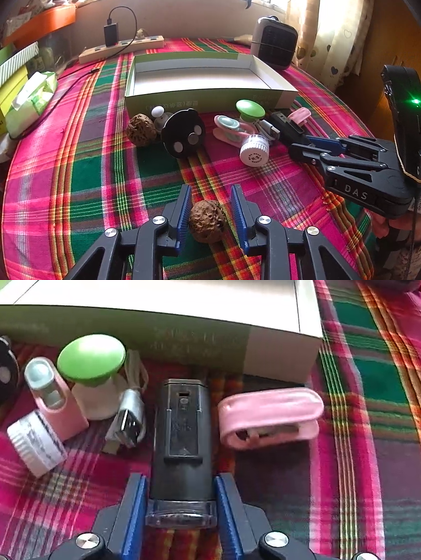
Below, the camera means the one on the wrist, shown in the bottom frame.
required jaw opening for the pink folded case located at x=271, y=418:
2.5 centimeters
